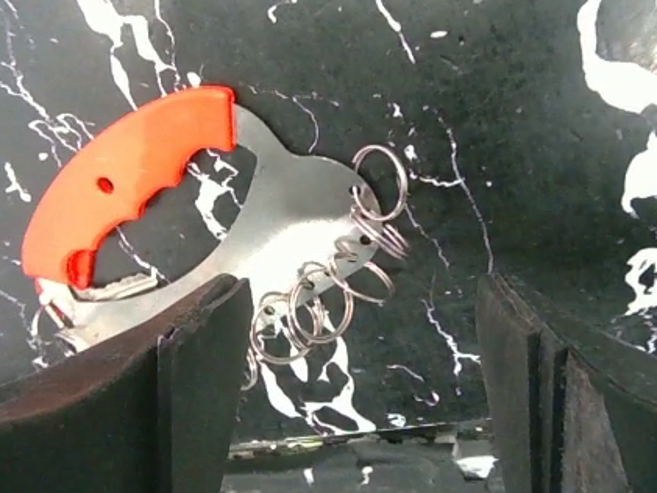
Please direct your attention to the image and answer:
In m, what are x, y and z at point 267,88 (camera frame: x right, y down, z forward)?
(-0.019, -0.049, 0.190)

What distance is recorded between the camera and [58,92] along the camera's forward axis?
215 mm

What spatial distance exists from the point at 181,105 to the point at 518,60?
0.341 ft

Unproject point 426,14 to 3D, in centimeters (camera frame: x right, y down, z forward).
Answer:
(2.7, -6.4, 16.5)

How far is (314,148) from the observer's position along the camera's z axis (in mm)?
194

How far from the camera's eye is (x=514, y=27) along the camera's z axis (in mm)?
159

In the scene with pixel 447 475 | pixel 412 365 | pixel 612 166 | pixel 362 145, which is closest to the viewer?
pixel 612 166

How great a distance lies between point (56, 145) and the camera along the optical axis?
225mm

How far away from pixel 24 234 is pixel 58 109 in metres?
0.059

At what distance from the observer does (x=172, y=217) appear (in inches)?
8.80

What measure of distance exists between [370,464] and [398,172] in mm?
128

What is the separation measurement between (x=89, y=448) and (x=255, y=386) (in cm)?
18.1

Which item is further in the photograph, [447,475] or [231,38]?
[447,475]

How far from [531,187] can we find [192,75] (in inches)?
4.38

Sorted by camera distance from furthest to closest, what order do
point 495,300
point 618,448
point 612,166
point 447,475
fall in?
point 447,475
point 612,166
point 495,300
point 618,448

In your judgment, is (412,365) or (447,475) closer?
(412,365)

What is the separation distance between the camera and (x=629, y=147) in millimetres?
164

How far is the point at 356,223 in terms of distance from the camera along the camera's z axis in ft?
0.660

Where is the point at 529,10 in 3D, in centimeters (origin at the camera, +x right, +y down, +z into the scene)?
(5.4, -6.3, 15.6)

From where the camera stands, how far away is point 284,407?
24.9cm

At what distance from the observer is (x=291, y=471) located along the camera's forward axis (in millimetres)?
270

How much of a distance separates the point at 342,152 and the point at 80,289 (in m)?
0.125
